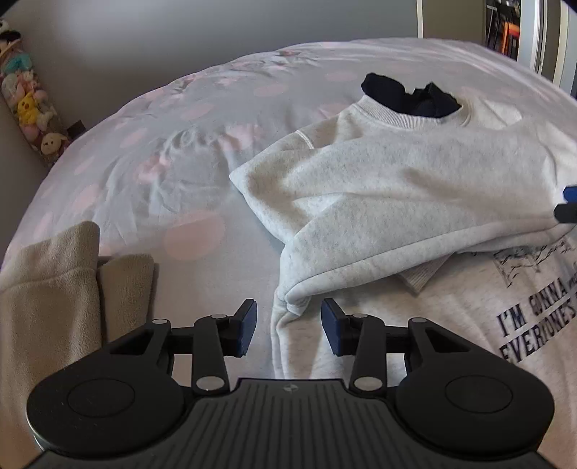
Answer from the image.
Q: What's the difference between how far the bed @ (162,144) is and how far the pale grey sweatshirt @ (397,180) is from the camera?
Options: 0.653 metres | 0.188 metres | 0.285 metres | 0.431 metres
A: 0.188 metres
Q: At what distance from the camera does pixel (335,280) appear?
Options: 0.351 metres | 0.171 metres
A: 0.171 metres
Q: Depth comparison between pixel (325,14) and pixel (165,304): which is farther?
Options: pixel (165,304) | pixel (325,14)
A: pixel (325,14)
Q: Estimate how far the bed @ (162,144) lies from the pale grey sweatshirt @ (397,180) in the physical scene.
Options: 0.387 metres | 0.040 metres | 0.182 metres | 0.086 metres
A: 0.387 metres
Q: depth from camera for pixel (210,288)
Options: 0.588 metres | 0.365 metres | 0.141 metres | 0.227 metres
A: 0.227 metres
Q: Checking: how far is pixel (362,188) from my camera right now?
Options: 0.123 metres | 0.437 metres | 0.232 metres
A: 0.232 metres
